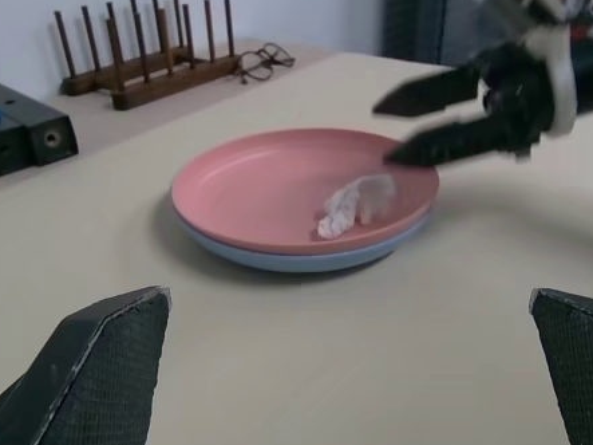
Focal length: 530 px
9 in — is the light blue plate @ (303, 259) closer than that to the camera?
nope

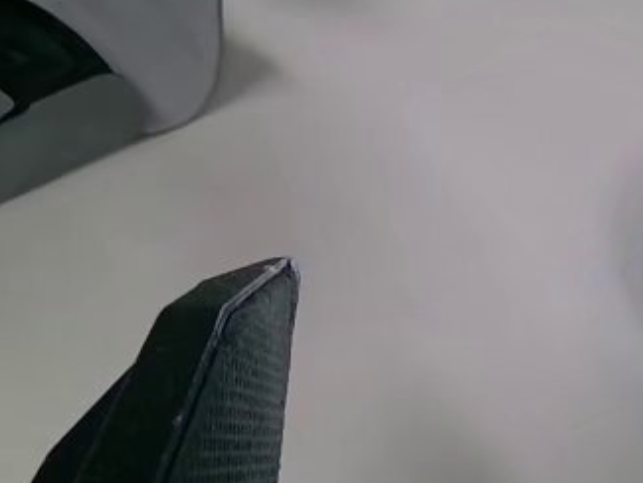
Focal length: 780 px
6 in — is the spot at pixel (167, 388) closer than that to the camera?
yep

